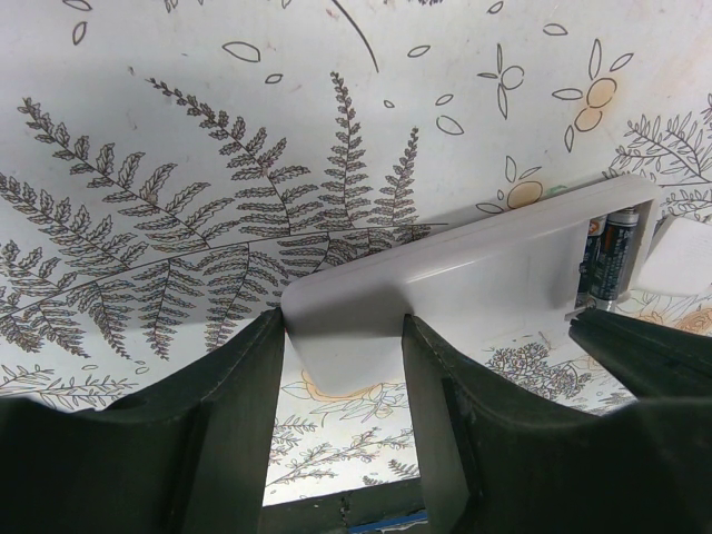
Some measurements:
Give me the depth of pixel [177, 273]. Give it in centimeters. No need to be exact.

It's about 14 cm away.

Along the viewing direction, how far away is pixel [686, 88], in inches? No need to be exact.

About 5 in from the camera.

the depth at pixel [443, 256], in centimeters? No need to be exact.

Estimated at 14 cm.

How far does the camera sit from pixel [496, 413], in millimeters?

I'd say 66 mm.

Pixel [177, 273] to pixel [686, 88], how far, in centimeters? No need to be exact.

17 cm or so.

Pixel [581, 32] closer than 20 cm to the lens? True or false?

True.

